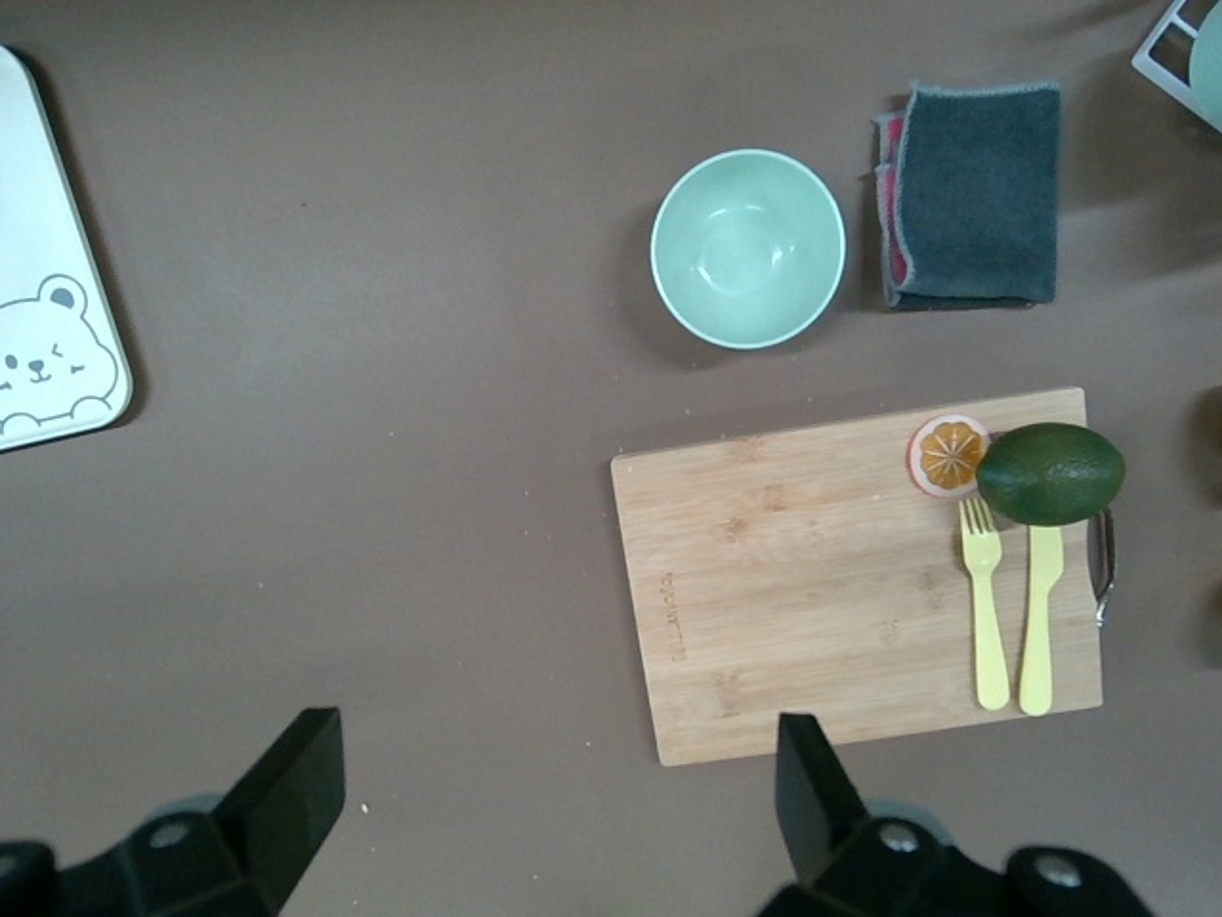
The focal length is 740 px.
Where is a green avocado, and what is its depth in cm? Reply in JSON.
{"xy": [1045, 472], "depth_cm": 45.4}
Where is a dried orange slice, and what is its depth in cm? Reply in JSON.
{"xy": [948, 447], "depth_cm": 50.3}
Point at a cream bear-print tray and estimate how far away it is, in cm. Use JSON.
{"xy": [65, 377], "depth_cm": 53.1}
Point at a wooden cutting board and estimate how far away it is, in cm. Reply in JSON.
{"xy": [799, 577], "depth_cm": 52.5}
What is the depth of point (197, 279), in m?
0.52
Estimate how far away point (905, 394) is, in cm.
51.7
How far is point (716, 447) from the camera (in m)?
0.51
